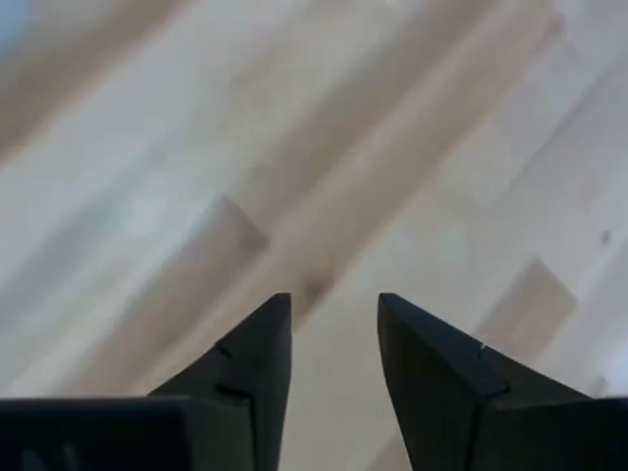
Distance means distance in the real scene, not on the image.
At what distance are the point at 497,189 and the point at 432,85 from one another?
0.080 meters

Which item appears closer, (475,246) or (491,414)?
(491,414)

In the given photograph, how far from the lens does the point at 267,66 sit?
0.829 ft

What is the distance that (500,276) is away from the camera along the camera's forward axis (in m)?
0.277

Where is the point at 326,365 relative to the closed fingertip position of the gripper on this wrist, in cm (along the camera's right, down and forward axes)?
(0.2, 5.5, 13.4)

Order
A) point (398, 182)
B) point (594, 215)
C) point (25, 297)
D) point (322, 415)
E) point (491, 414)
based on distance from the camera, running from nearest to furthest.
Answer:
1. point (491, 414)
2. point (25, 297)
3. point (322, 415)
4. point (398, 182)
5. point (594, 215)

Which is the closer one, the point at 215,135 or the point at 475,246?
the point at 215,135

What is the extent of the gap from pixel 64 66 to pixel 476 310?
0.919 ft

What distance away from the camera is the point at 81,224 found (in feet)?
0.718

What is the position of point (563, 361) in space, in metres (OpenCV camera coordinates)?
(0.163, 0.083, 0.283)

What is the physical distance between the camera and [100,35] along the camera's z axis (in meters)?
0.230

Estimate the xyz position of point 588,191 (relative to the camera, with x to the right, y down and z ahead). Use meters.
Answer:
(0.191, -0.030, 0.302)

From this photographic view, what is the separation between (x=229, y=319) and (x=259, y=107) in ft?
0.406

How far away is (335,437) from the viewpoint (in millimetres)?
241

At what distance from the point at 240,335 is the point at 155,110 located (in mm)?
193

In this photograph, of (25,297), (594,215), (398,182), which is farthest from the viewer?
(594,215)

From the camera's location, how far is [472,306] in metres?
0.270

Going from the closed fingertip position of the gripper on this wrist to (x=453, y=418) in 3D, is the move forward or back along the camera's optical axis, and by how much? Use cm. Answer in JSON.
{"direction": "back", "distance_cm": 4.2}

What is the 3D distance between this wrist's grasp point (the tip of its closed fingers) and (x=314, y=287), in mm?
137

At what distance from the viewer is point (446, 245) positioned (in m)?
0.270

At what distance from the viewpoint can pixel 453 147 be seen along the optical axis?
0.279 metres

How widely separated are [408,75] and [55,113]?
210 mm

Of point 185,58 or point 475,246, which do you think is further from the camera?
point 475,246

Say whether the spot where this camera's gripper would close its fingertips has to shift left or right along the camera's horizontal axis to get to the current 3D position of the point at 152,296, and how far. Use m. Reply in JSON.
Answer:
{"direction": "left", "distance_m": 0.092}

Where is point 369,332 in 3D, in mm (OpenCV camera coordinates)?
(32, 58, 252)

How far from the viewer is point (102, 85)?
0.228 meters

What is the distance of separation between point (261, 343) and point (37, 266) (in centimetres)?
19.1
